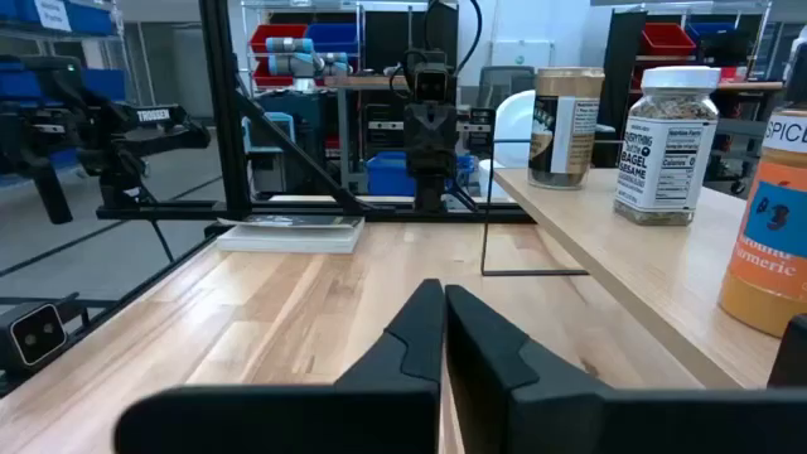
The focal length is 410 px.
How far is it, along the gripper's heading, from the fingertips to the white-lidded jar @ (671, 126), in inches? About 7 in.
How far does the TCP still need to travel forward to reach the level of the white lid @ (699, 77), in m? Still 0.18 m.
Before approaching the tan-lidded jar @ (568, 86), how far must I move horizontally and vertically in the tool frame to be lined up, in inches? Move 5 in right and 2 in up.
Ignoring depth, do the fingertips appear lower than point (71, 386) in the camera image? No.
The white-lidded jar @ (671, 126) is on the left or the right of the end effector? Right, as far as I can tell.
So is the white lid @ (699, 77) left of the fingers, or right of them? The answer is right.
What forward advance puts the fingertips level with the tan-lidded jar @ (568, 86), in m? Something like 0.29 m.
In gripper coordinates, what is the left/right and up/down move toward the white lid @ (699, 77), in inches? It's 7 in right and 2 in up in the gripper's frame.
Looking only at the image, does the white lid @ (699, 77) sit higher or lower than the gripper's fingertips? The white lid @ (699, 77) is higher in the image.
